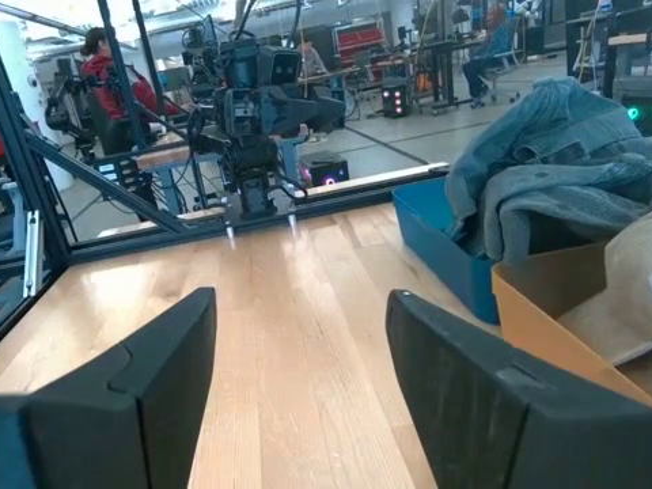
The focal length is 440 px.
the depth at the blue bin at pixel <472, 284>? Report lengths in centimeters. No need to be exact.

roughly 39 centimeters

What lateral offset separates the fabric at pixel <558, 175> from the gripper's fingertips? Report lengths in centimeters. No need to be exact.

right 21 centimeters

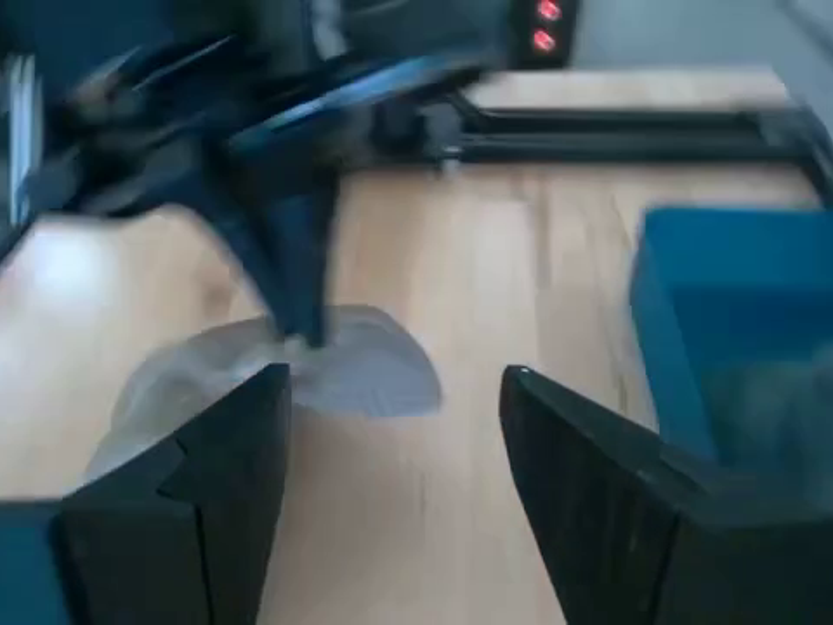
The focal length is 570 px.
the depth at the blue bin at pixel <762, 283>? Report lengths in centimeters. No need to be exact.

roughly 40 centimeters

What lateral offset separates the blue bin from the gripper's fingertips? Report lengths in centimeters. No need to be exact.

right 30 centimeters

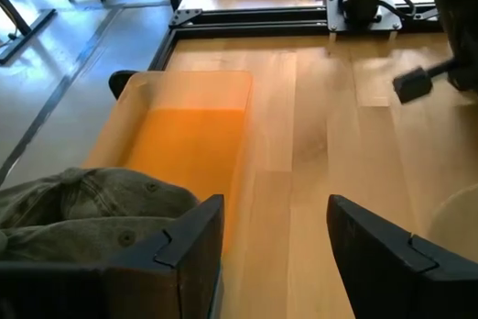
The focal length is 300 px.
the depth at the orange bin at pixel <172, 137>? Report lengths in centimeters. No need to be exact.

roughly 45 centimeters

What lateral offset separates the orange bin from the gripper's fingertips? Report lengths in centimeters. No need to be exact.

left 12 centimeters

